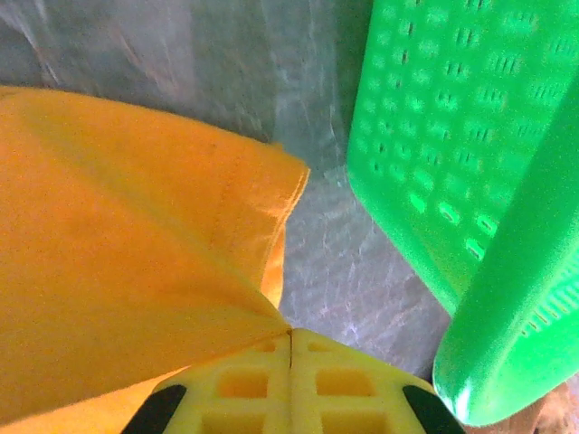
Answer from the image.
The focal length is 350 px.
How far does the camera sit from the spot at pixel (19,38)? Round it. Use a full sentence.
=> The distance between the lens and the spot at pixel (19,38) is 9 cm.
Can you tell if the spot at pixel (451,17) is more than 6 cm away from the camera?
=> yes
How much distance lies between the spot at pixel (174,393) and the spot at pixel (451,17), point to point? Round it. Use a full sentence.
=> From the spot at pixel (174,393) to the spot at pixel (451,17) it is 10 cm.
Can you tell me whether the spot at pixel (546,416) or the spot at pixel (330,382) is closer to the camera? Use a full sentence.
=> Between the spot at pixel (546,416) and the spot at pixel (330,382), the one that comes first in depth is the spot at pixel (330,382).
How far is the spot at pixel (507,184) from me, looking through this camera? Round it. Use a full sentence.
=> The spot at pixel (507,184) lies at roughly 8 cm from the camera.
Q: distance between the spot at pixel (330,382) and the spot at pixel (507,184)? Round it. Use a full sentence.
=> In the real scene, the spot at pixel (330,382) and the spot at pixel (507,184) are separated by 6 cm, point to point.
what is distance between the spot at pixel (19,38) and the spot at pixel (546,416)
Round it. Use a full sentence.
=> In the real scene, the spot at pixel (19,38) and the spot at pixel (546,416) are separated by 39 cm, point to point.
